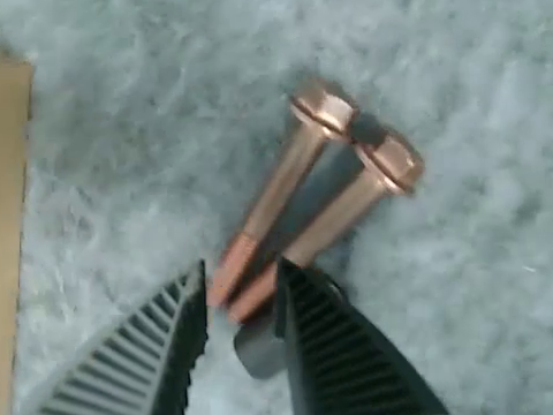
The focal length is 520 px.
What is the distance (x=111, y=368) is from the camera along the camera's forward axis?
0.093 metres

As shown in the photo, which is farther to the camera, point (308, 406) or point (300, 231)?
point (300, 231)

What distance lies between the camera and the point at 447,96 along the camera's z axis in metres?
0.139

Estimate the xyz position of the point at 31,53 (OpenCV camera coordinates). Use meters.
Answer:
(-0.076, -0.048, 0.160)

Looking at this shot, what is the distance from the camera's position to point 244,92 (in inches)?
5.90

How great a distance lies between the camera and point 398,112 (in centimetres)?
14.3

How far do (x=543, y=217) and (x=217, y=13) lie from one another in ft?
0.343

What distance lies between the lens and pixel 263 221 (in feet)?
0.480

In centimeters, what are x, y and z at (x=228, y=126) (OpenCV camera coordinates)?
(-1.4, -2.4, 15.3)

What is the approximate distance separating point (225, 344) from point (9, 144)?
3.64 inches

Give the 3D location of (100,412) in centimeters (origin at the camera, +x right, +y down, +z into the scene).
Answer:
(-2.8, 3.3, 8.3)

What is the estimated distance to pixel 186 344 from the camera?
0.110m

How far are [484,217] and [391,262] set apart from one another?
28 mm

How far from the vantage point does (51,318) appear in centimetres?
18.1

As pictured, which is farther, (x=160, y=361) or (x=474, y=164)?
(x=474, y=164)

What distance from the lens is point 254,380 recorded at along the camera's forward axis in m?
0.171

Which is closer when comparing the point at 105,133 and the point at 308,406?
the point at 308,406

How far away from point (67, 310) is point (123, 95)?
0.078m

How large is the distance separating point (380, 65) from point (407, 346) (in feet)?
0.270

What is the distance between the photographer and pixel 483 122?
0.457ft

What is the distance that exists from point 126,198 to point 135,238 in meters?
0.013
